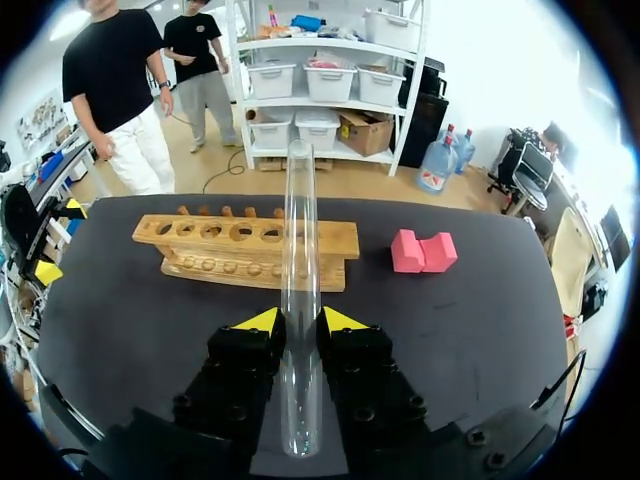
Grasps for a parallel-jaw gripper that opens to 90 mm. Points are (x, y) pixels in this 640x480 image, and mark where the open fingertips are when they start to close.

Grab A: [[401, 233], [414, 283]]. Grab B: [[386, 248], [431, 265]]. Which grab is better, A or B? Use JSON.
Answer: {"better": "A", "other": "finger_hits_object"}

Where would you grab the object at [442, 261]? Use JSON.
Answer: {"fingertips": [[417, 237], [427, 277]]}

